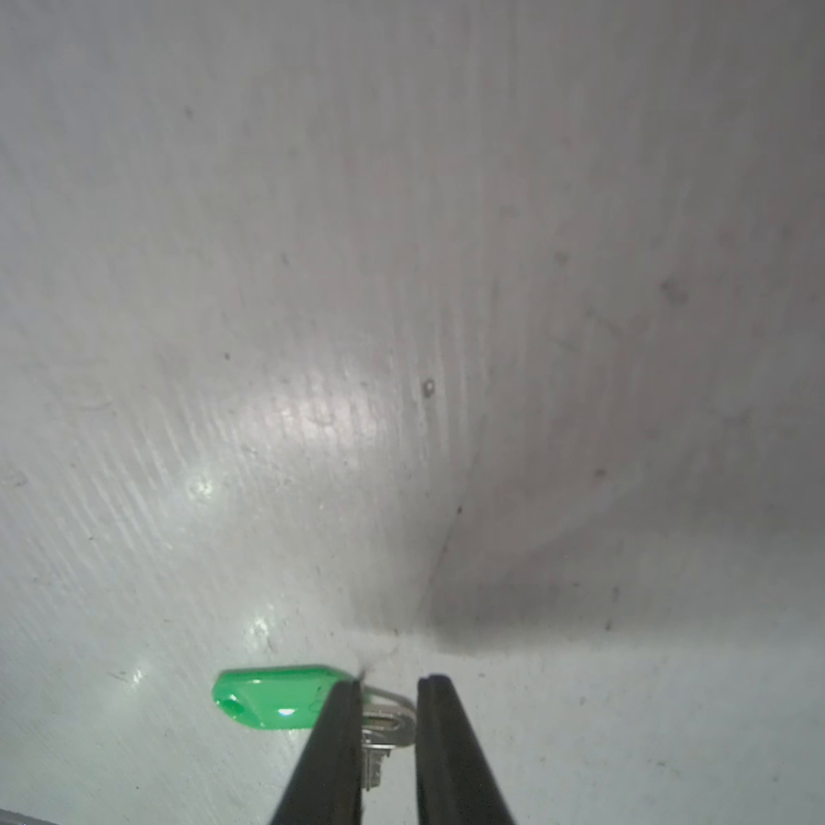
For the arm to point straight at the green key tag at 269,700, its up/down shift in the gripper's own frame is 25 mm down.
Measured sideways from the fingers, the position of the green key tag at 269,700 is 26 mm left.
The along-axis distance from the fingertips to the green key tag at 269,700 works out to 16 mm.
